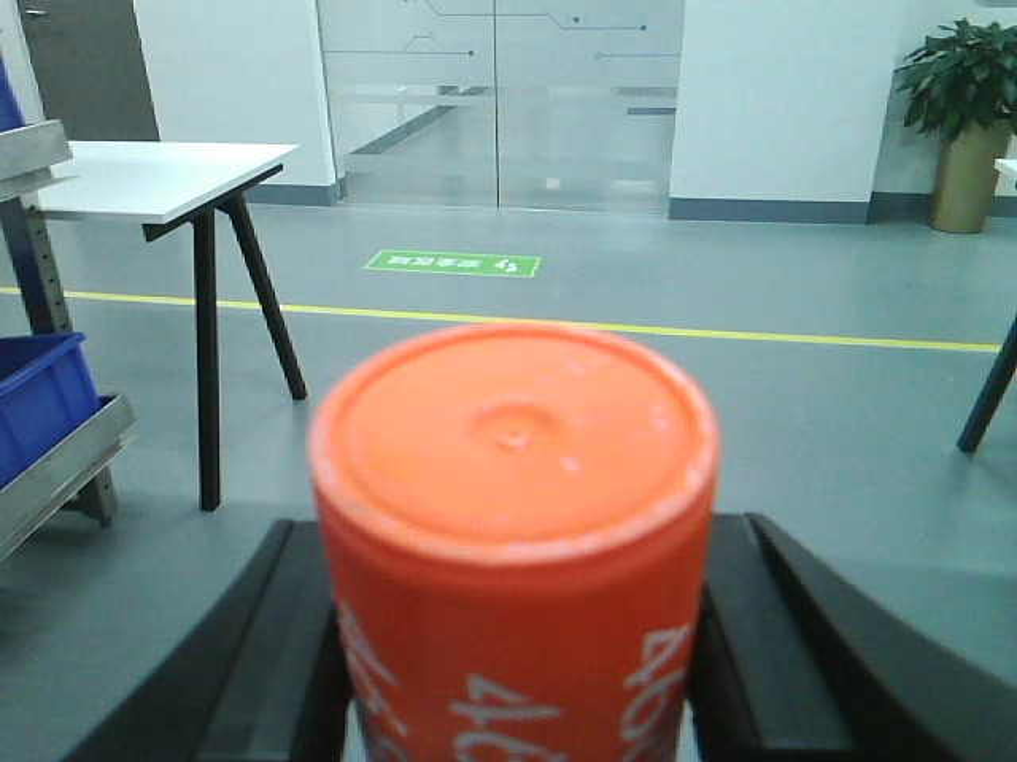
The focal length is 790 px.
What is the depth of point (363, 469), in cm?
8.0
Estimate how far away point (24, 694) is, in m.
1.366
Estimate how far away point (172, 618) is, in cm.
152.3
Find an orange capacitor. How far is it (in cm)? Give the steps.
Position in the image: (512, 478)
Endpoints: (324, 542), (707, 542)
Apparent span = 707 - 324 = 383 px
Physical span ≈ 3.9 cm
Distance = focal length × physical span / apparent span = 790 × 3.9 / 383 = 8.0 cm
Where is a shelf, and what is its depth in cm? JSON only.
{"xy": [56, 467], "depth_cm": 139.3}
